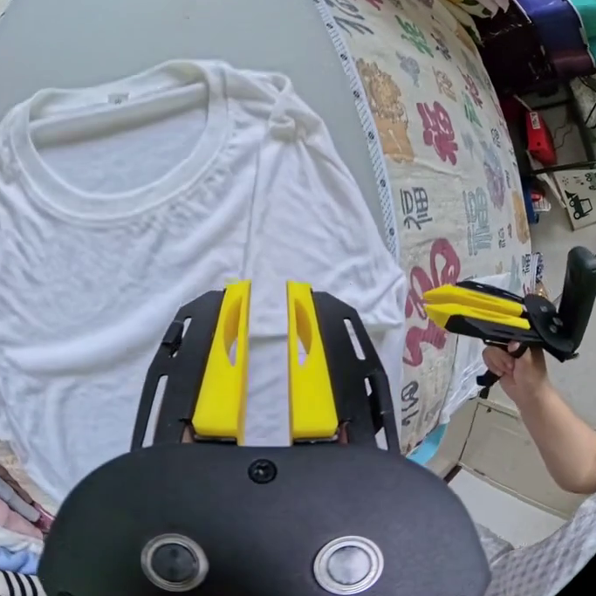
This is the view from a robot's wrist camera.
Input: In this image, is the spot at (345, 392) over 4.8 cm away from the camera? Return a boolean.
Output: true
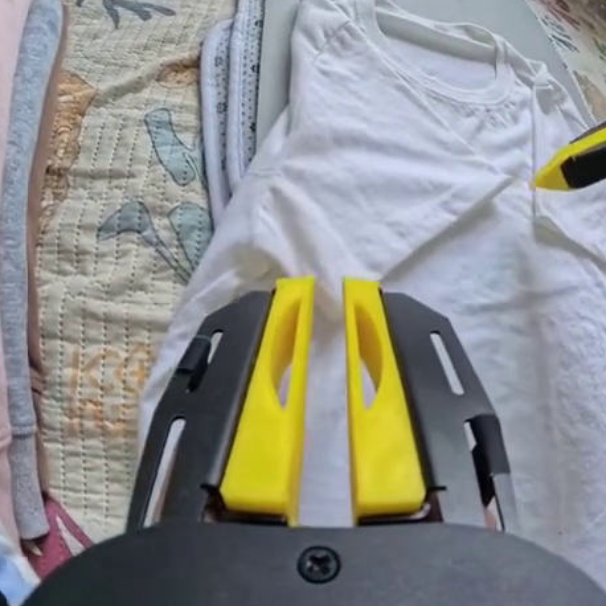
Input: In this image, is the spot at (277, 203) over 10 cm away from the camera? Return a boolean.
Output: true
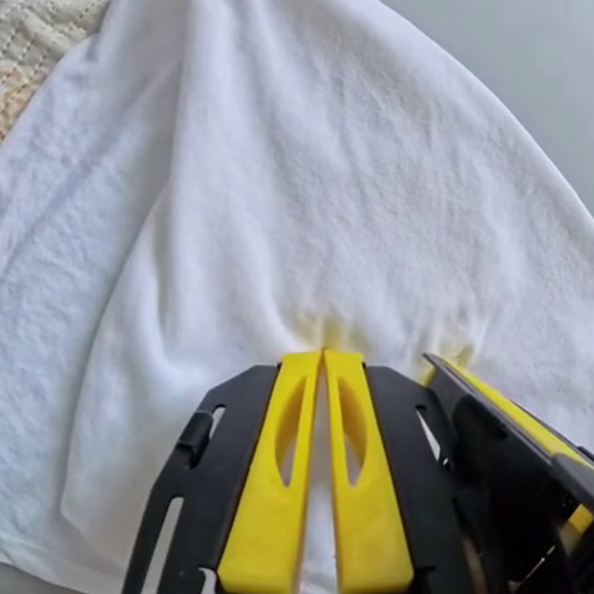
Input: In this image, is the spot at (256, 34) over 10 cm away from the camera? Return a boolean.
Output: true
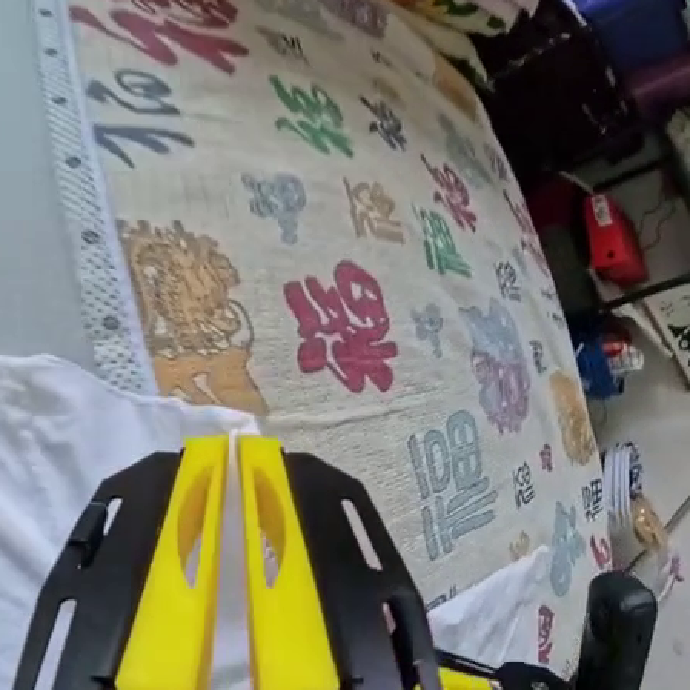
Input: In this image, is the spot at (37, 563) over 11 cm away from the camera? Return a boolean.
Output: true
